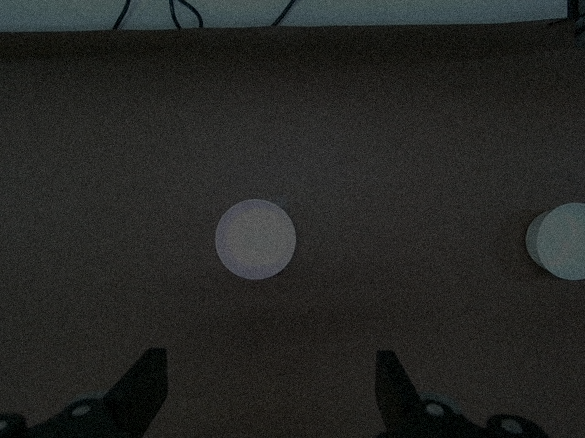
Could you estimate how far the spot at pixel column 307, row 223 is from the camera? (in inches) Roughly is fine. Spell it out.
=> twenty-two inches
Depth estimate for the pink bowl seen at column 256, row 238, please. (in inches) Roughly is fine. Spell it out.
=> twenty-two inches
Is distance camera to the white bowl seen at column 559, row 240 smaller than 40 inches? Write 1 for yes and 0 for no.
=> 1
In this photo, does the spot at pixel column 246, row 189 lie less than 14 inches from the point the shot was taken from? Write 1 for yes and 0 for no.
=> 0
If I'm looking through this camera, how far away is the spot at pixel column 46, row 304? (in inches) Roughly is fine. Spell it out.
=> twenty-two inches
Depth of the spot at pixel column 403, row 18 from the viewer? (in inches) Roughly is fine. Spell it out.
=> twenty-two inches
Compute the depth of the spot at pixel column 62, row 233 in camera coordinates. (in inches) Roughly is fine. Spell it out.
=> twenty-two inches
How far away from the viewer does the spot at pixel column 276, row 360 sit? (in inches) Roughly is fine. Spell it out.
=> twenty-three inches
